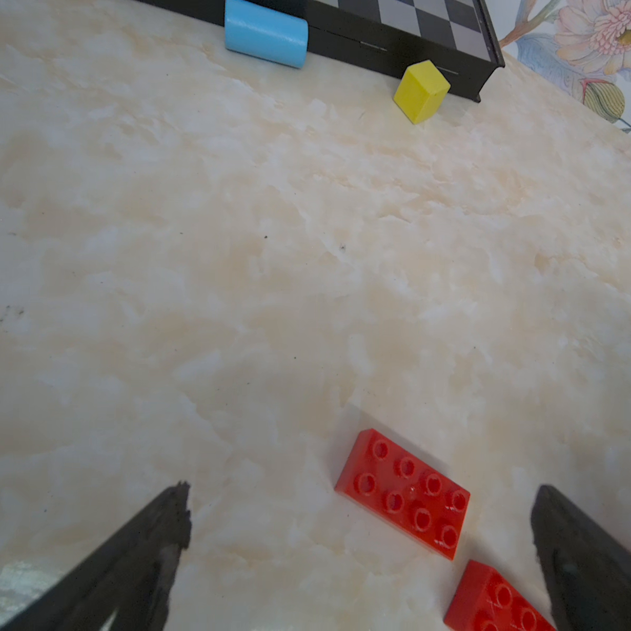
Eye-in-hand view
Input: length the red lego brick at 389,480 please
Output: 6.7 centimeters.
